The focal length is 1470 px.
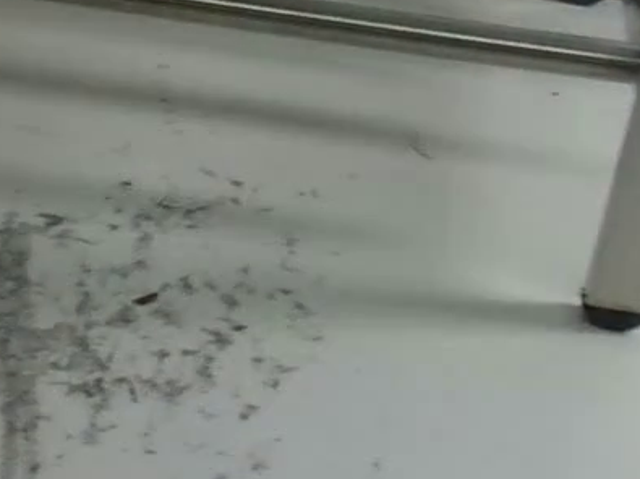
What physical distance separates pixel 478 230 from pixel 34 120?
15.0 centimetres

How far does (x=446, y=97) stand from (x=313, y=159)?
0.226 feet

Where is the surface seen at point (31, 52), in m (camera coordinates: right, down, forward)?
(-0.101, -0.066, 0.520)

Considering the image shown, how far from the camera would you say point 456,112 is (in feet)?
1.699

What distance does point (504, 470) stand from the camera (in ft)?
1.213

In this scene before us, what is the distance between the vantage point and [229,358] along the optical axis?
39.5 centimetres

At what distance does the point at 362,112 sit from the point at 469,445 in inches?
6.63

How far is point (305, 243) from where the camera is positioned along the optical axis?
442 millimetres

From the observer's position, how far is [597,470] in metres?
0.373

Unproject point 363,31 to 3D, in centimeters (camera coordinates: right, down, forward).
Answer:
(1.3, -6.2, 43.8)

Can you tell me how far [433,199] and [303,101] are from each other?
0.070m

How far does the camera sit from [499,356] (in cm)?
40.6

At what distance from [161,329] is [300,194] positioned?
8.1 centimetres

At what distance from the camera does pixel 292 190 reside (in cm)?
46.6

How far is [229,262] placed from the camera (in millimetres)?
430

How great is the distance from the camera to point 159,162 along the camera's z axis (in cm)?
47.0

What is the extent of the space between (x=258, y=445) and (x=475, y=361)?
0.234ft

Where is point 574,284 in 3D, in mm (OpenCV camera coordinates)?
(76, 13, 439)
